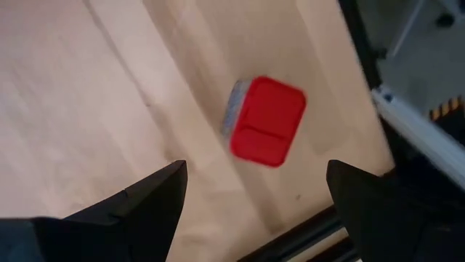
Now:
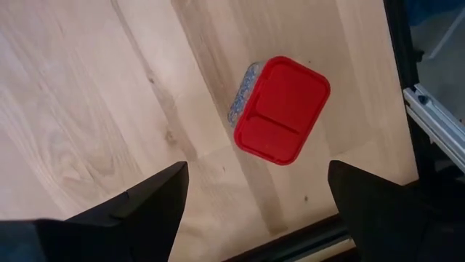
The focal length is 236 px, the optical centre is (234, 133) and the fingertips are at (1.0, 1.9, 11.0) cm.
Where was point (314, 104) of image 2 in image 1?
[294, 113]
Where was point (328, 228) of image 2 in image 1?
[322, 221]
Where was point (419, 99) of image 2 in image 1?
[385, 98]
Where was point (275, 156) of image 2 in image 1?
[266, 160]
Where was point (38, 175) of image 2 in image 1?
[47, 204]
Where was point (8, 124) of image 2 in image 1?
[14, 160]
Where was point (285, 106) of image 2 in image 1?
[271, 117]
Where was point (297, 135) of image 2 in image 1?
[283, 140]
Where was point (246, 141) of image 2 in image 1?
[240, 150]
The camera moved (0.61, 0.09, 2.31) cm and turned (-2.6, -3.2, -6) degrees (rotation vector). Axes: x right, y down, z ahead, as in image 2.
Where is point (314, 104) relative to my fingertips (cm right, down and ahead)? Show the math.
In image 1: (294, 113)
Lens distortion: small
Corrected for the turn = (294, 113) rotated by (2.6, 3.2, 6) degrees = (311, 109)
Disparity in y = 109 − 104 = 5 px, too small to triangulate
Estimated depth ≈ 15.0 cm
Right of the camera = (x − centre x) × depth ÷ focal length = (314 − 234) × 15.0 ÷ 236 = 5.1 cm
Down from the camera = (y − centre y) × depth ÷ focal length = (104 − 133) × 15.0 ÷ 236 = -1.8 cm
From the fingertips = (right, down, depth) − fingertips = (5.1, -1.8, 15.0) − (1.0, 1.9, 11.0) = (4.1, -3.7, 4.0) cm
Would the fingertips close on that exact spot? no
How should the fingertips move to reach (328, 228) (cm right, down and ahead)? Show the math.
In image 1: (322, 221)
Lens distortion: small
Corrected for the turn = (322, 221) rotated by (2.6, 3.2, 6) degrees = (326, 220)
Disparity in y = 220 − 228 = -8 px, too small to triangulate
Estimated depth ≈ 26.1 cm
Right of the camera = (x − centre x) × depth ÷ focal length = (328 − 234) × 26.1 ÷ 236 = 10.4 cm
Down from the camera = (y − centre y) × depth ÷ focal length = (228 − 133) × 26.1 ÷ 236 = 10.5 cm
From the fingertips = (right, down, depth) − fingertips = (10.4, 10.5, 26.1) − (1.0, 1.9, 11.0) = (9.4, 8.6, 15.1) cm
Would the fingertips close on that exact spot? no
